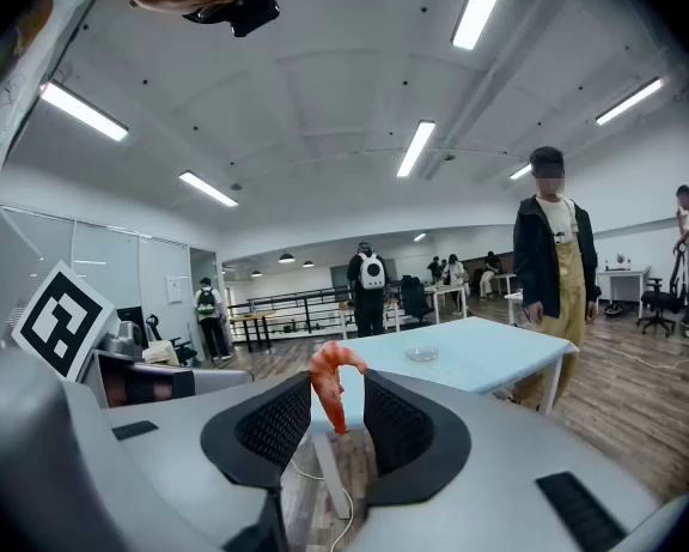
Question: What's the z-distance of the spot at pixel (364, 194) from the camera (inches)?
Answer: 146.7 inches from the camera.

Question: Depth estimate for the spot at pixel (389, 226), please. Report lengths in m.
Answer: Estimated at 3.740 metres.

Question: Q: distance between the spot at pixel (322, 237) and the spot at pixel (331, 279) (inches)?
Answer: It's about 63.3 inches.

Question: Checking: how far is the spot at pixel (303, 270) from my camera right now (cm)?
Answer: The depth is 499.2 centimetres.

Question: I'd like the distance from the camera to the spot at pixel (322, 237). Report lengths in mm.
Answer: The camera is 3712 millimetres from the spot at pixel (322, 237).

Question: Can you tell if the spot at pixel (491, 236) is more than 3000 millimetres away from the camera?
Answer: yes

